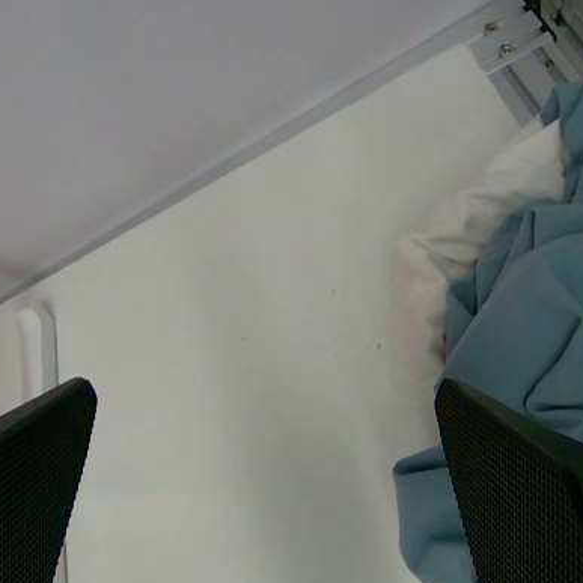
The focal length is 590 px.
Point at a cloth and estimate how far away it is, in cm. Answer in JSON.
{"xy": [525, 177], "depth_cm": 36.0}
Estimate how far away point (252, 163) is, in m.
0.58
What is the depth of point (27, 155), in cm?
52.4
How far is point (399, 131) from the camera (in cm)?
52.4
